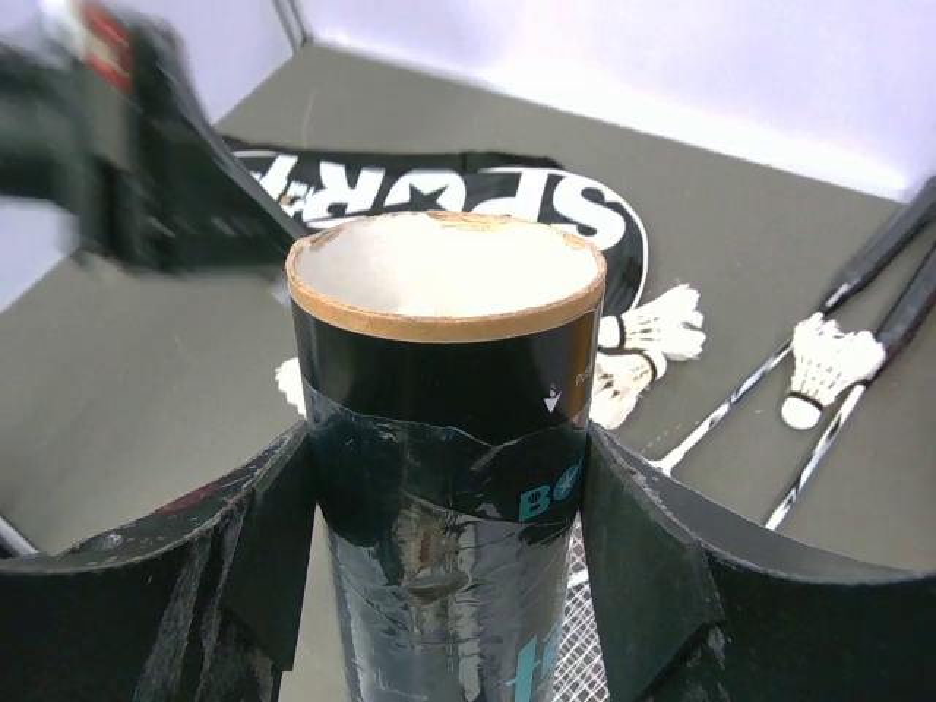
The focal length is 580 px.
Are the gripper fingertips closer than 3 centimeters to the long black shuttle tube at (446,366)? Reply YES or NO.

NO.

